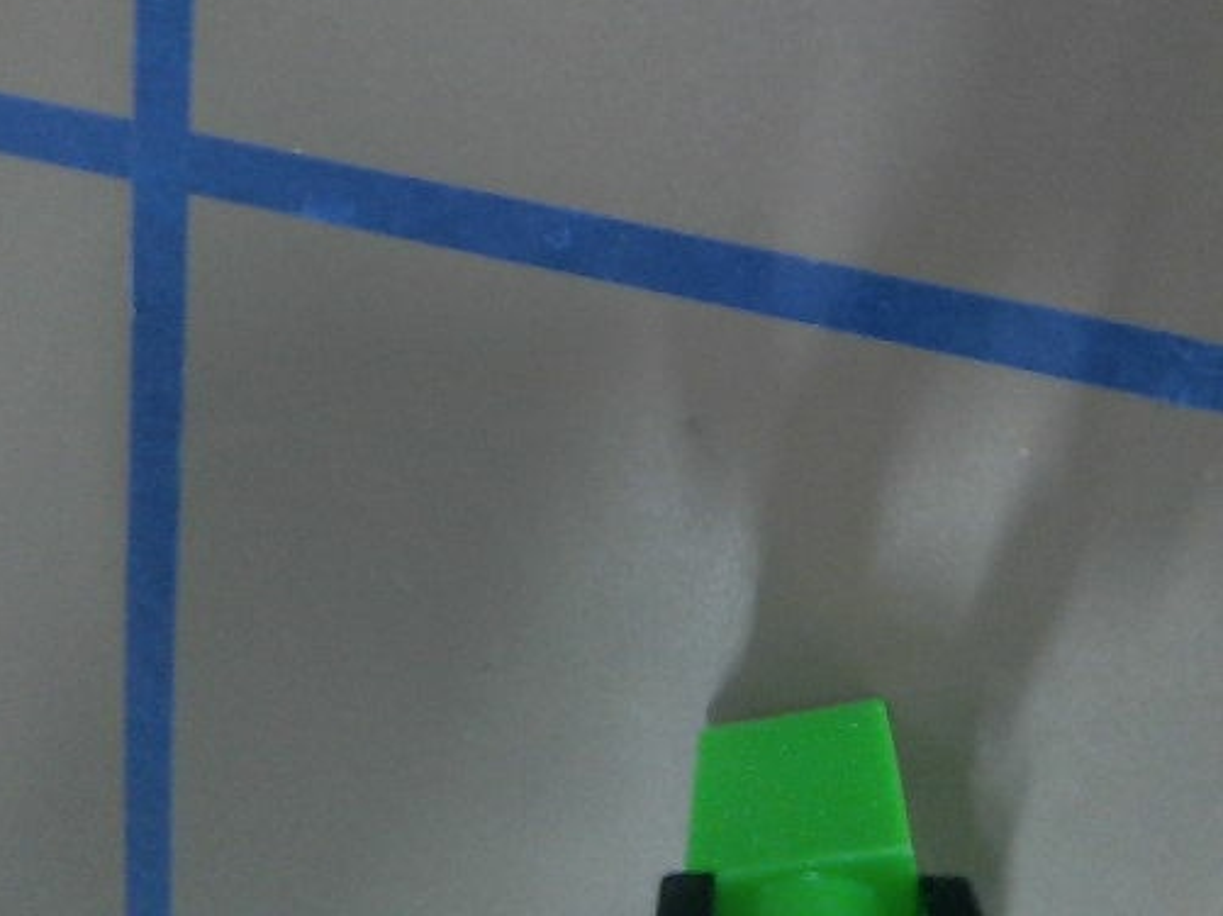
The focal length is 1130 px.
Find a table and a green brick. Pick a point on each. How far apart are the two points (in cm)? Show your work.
Table: at (673, 37), depth ≈ 16.3 cm
Green brick: at (795, 792), depth ≈ 16.2 cm
Difference across the image ≈ 11.0 cm
Depth difference = 16.3 − 16.2 = 0.1 cm
Distance = √(difference across the image² + depth difference²) = √(11.0² + 0.1²) = 11.0 cm
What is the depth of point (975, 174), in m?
0.161
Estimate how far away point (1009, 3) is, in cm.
15.4
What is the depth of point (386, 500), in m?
0.191
